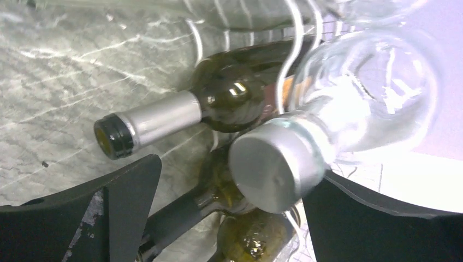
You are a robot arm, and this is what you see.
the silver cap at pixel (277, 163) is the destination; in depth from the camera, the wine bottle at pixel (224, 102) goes closer
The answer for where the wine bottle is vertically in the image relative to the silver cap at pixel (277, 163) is up.
